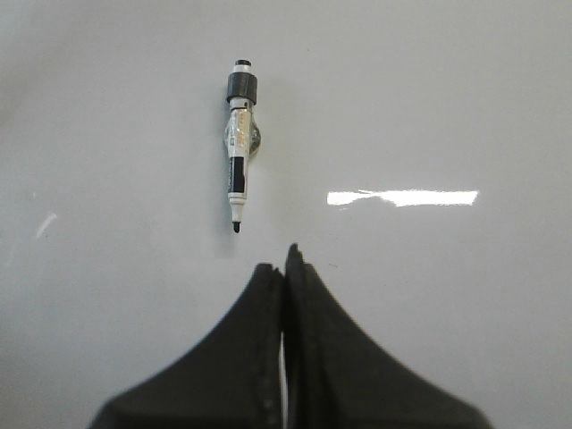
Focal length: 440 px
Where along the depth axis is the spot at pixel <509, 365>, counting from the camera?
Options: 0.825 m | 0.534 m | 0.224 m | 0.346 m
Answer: 0.346 m
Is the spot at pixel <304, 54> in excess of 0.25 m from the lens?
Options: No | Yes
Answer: Yes
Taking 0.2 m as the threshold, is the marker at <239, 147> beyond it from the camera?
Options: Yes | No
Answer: Yes
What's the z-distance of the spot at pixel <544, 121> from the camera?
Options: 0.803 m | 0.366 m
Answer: 0.366 m
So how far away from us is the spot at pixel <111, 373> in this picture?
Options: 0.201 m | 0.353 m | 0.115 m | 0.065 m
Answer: 0.353 m
